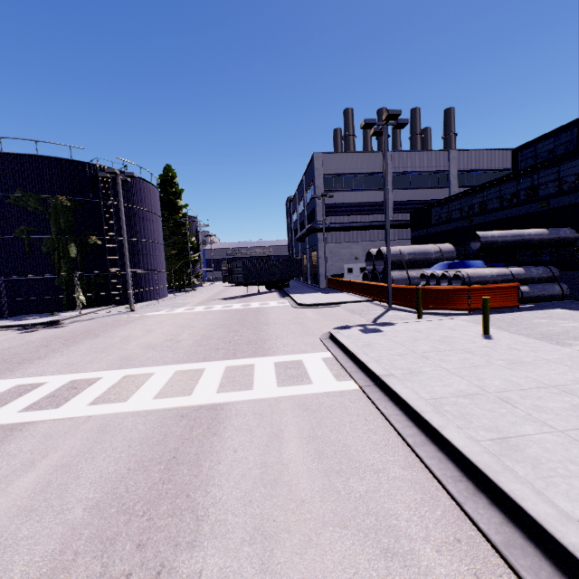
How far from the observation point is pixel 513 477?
10.6 feet

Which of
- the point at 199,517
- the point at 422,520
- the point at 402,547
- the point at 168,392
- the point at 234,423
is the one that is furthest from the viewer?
the point at 168,392

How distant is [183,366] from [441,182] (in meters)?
36.3

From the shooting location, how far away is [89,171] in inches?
952

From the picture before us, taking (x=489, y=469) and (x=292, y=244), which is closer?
(x=489, y=469)

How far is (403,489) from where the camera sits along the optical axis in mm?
3514

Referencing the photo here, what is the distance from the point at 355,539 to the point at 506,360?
6035 millimetres

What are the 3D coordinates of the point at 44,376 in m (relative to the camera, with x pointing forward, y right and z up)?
(8.41, -7.11, -2.54)

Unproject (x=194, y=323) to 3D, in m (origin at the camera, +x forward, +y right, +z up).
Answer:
(15.78, -5.20, -1.85)

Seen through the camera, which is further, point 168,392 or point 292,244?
point 292,244

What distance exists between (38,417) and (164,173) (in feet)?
137

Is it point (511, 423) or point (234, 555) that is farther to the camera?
point (511, 423)

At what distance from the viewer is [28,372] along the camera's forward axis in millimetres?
8914

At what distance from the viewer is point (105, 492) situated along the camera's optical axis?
12.3 feet

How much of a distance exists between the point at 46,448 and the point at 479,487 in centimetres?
644

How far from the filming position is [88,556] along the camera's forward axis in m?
2.90

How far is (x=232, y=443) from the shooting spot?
464 centimetres

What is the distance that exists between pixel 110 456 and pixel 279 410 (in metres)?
2.83

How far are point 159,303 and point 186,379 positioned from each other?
21.0 metres

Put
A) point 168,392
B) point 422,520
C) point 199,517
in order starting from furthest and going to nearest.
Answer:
1. point 168,392
2. point 199,517
3. point 422,520

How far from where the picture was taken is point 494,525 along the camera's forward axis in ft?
9.55

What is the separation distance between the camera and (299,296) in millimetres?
24266

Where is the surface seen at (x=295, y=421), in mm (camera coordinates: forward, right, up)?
(5215, 106, -2371)
